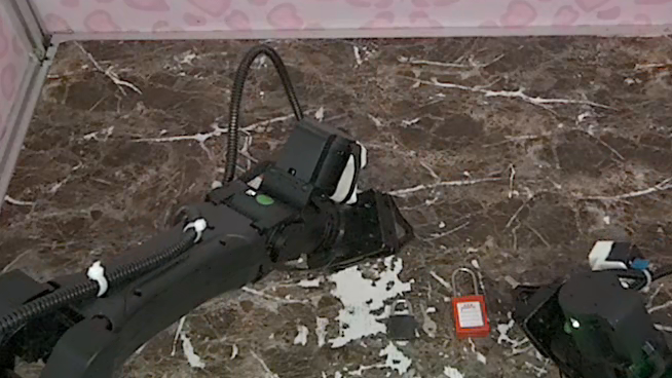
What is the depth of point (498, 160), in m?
1.079
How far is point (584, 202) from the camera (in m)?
1.029
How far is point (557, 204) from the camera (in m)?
1.031
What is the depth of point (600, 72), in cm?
118.6
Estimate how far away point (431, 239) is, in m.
0.998
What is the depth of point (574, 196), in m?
1.039
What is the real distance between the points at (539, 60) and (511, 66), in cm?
5.0
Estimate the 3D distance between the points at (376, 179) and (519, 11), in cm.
39.1
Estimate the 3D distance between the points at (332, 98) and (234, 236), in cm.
56.0
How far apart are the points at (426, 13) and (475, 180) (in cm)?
31.5
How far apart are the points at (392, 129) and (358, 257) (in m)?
0.339
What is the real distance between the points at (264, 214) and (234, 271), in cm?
6.1
